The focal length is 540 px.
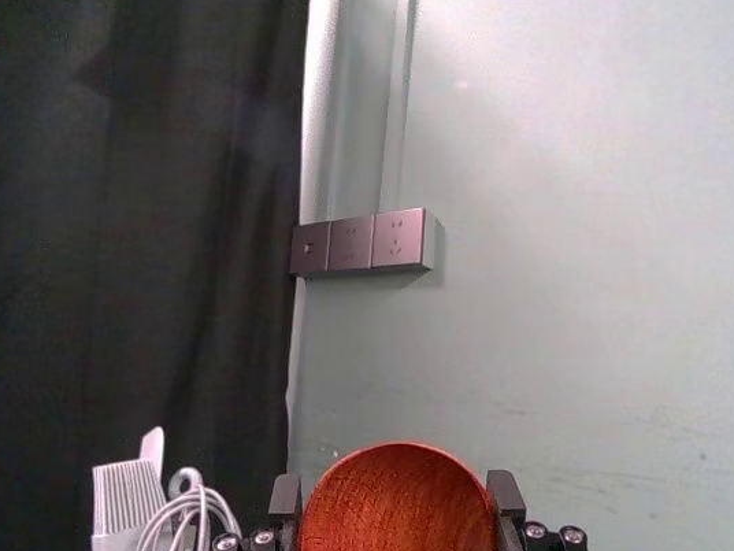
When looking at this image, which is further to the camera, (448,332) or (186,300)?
(186,300)

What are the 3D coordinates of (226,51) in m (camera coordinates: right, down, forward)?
(-0.246, -0.393, 0.951)

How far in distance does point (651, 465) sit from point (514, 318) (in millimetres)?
235

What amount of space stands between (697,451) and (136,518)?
0.584m

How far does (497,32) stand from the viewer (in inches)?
32.99

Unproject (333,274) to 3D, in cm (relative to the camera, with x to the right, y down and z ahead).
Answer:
(-5.6, -0.1, 89.9)

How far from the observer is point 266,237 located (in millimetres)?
935

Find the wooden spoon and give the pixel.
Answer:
(395, 535)

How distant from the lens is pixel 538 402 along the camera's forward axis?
27.09 inches

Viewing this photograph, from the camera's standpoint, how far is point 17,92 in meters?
0.721

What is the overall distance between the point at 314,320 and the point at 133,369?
299 mm

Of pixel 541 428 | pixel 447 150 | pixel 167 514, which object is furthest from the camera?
pixel 447 150

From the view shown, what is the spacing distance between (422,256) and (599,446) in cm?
34.0

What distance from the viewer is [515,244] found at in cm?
75.1

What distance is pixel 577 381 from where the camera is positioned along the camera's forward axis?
66.8 centimetres

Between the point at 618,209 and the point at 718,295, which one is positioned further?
the point at 618,209

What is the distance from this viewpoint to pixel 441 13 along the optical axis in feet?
2.981

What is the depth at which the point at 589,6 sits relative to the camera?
0.760 meters
